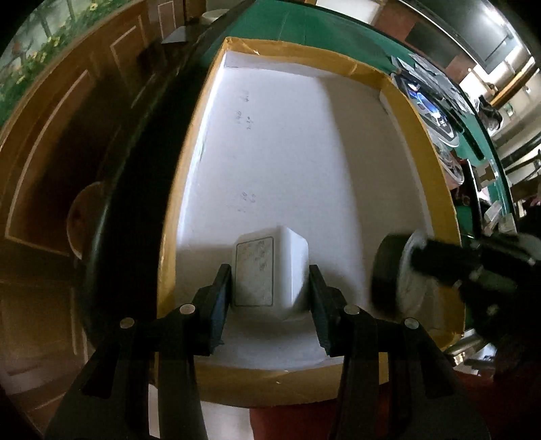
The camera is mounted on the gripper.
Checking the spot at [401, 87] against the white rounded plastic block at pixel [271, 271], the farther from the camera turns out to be the spot at [401, 87].
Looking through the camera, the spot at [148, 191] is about 15.3 cm away.
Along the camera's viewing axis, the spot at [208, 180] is 15.8 cm out.
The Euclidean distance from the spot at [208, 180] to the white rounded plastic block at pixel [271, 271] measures 9.7 cm.
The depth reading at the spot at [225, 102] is 18.2 cm.
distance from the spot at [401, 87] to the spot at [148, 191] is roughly 42.8 cm
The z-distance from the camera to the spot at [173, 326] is 6.6 cm.
